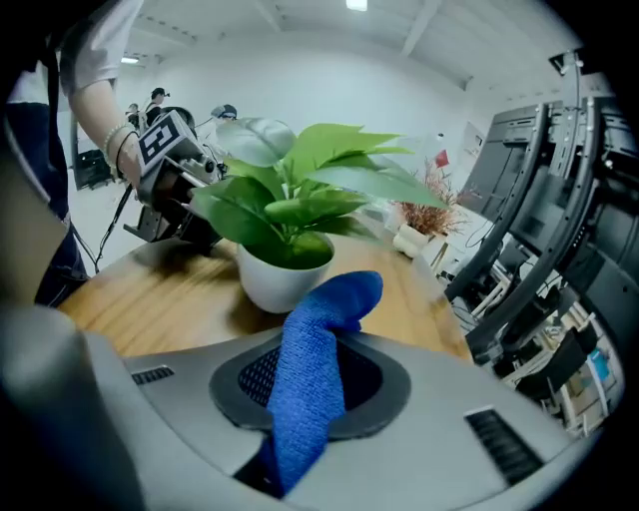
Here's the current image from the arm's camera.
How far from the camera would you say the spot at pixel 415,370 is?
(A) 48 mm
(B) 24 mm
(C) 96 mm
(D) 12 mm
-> (A)
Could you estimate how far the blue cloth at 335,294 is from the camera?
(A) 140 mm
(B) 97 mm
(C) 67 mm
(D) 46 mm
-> (B)
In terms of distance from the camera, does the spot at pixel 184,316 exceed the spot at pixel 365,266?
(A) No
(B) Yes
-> (A)
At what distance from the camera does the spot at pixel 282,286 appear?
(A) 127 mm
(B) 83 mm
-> (A)
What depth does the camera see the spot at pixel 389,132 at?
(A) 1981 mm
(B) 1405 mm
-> (B)
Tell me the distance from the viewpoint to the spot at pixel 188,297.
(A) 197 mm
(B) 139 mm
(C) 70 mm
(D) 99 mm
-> (B)
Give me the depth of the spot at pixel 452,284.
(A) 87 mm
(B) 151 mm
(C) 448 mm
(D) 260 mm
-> (C)
